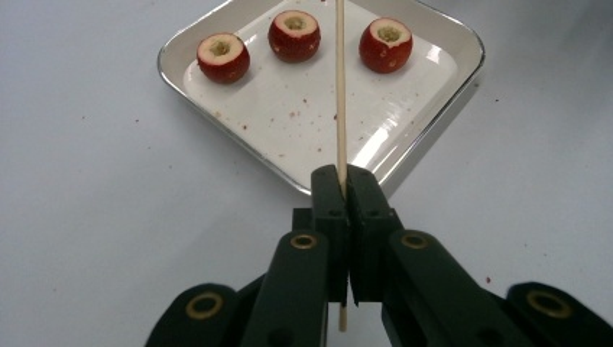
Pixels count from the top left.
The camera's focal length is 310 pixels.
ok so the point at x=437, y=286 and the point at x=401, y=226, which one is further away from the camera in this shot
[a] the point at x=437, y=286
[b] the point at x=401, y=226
[b]
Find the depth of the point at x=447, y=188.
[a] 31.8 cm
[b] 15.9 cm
[b]
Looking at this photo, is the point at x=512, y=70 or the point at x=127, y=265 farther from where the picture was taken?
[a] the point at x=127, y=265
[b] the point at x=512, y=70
[b]
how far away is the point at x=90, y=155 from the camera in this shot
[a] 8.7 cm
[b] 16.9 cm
[b]
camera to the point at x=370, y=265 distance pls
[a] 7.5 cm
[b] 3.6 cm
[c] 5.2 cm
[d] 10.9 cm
[a]
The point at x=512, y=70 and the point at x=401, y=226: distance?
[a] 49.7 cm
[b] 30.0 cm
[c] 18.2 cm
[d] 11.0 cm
[c]
